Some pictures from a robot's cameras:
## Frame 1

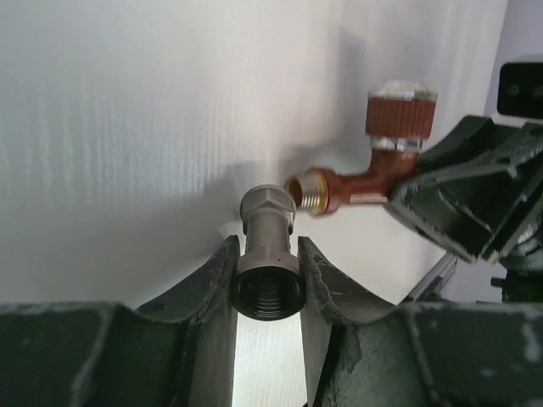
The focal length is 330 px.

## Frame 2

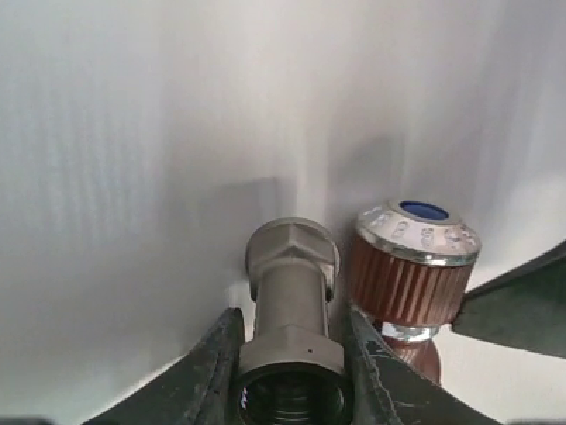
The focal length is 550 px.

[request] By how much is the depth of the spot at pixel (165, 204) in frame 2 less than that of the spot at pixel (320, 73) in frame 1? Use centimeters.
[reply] 5.2 cm
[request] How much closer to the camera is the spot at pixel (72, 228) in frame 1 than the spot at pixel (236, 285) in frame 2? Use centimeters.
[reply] 5.4 cm
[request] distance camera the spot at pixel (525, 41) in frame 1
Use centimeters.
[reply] 66.4 cm
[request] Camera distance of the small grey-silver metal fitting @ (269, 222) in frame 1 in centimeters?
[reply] 12.8 cm
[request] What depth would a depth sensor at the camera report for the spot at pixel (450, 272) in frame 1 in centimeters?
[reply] 75.7 cm
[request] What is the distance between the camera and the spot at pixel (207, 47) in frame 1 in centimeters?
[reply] 12.3 cm
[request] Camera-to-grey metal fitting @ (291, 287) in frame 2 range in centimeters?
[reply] 12.7 cm
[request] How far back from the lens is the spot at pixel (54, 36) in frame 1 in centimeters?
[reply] 8.5 cm
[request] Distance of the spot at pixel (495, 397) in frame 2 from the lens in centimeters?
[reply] 29.6 cm
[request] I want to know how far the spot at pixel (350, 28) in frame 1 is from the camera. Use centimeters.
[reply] 20.0 cm
